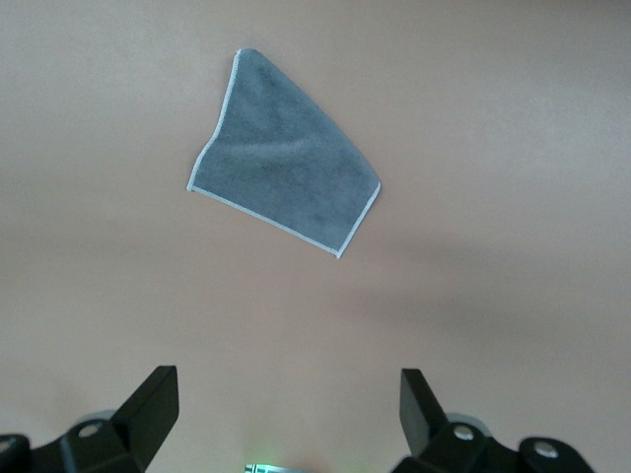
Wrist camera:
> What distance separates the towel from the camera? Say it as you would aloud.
fifty-three centimetres
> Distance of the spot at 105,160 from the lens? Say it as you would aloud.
fifty-three centimetres
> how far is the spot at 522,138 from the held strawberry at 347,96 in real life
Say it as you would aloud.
not found
